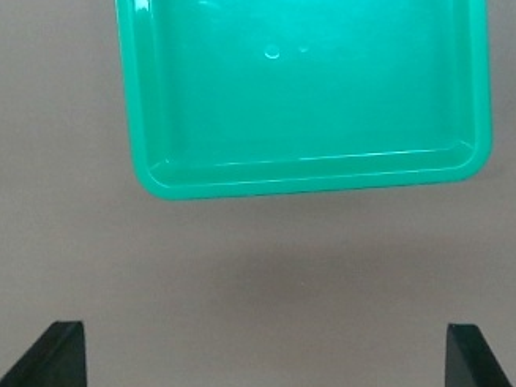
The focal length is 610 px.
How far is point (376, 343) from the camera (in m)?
0.608
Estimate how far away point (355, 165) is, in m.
0.581
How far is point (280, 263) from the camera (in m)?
0.603
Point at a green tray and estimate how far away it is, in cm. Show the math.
Pixel: (303, 37)
Edge pixels: (122, 58), (484, 31)
Size in the image = sqrt((484 - 122)^2 + (58 - 31)^2) = 363 px
Real size: about 32.9 cm
Distance from the camera = focal length * real size / size in the image = 610 * 32.9 / 363 = 55.3 cm
